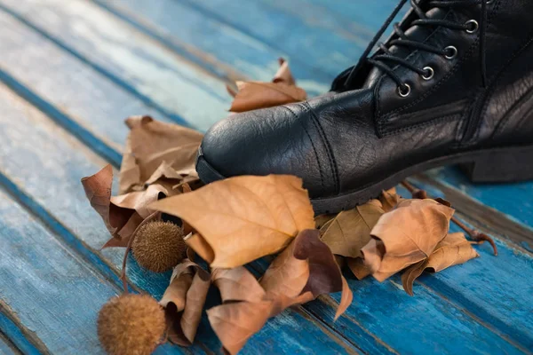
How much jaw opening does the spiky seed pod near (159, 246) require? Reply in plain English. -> 2.8 cm
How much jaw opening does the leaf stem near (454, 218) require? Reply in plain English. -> 0.3 cm
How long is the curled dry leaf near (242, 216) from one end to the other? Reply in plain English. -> Approximately 8.0 cm.
